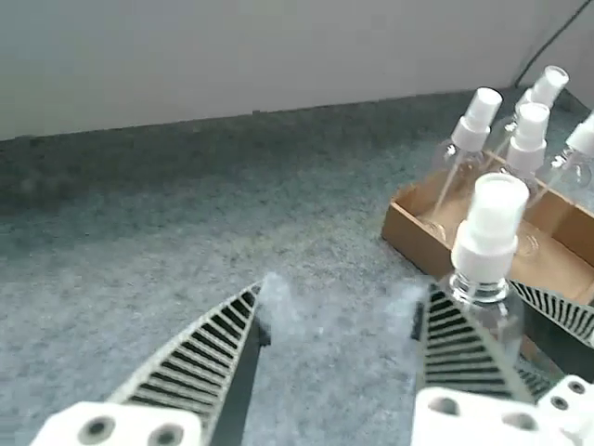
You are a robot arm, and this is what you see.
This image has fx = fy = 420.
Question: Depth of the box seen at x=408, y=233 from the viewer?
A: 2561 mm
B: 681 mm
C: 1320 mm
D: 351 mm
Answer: D: 351 mm

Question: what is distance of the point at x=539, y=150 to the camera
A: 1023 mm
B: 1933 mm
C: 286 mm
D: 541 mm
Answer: C: 286 mm

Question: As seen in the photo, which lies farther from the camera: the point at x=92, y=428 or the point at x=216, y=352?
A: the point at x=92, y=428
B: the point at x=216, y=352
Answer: B: the point at x=216, y=352

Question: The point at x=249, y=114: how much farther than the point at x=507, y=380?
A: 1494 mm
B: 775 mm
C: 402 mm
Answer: C: 402 mm

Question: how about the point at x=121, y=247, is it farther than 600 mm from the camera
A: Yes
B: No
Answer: B: No

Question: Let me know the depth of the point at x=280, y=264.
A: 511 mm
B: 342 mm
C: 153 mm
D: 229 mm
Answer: B: 342 mm

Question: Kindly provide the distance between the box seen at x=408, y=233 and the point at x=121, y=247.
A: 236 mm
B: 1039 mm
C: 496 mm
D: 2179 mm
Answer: A: 236 mm

